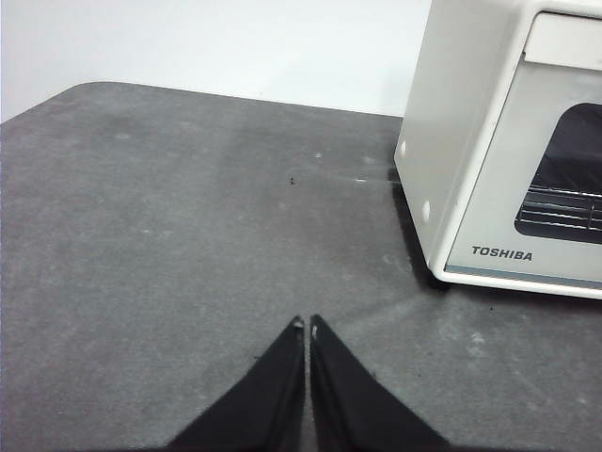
Prompt: Depth check: is pixel column 404, row 283 in front of pixel column 348, row 82 from the camera's point of view?
Response: yes

Prompt: What's the camera depth reading for pixel column 487, row 97?
Response: 23.4 cm

Prompt: I'd like the distance from the camera to pixel column 166, row 276.
Response: 31.2 cm

Prompt: Please tell me the depth of pixel column 499, row 412 as seen from the camera.
Response: 24.6 cm

Prompt: Looking at this photo, what's the depth of pixel column 237, row 432?
Response: 6.8 cm

Prompt: Work out how far pixel column 525, row 178 is from the camera's viewpoint.
Response: 25.6 cm

Prompt: Please estimate how far pixel column 404, row 283 lies from pixel column 499, row 412.
Response: 11.3 cm

Prompt: Pixel column 166, row 276 and pixel column 348, row 82: distance?
Response: 47.0 cm

